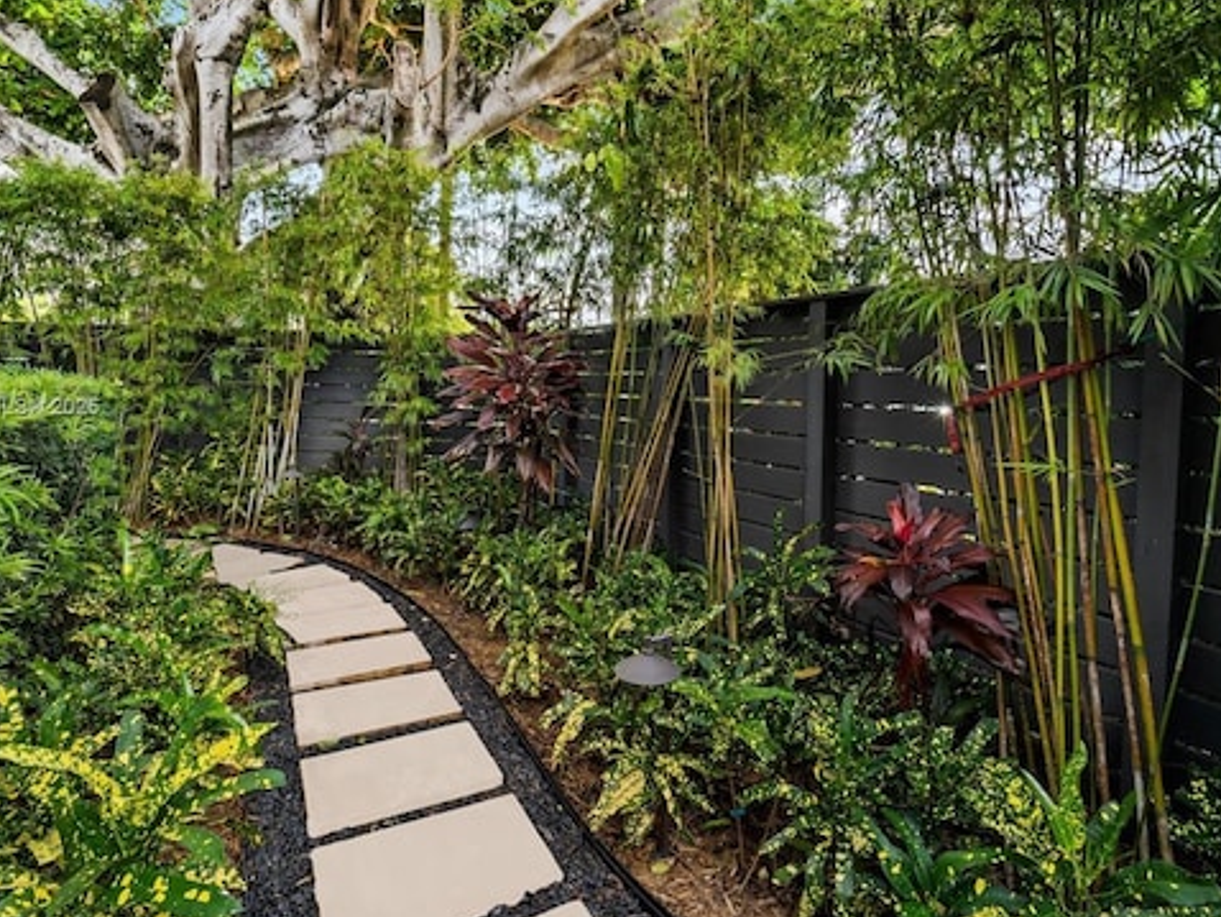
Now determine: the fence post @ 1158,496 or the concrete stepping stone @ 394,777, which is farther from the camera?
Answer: The concrete stepping stone.
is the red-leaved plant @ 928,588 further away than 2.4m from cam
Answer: Yes.
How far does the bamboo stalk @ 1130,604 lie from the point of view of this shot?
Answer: Roughly 2.59m.
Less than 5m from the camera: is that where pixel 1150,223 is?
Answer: Yes.
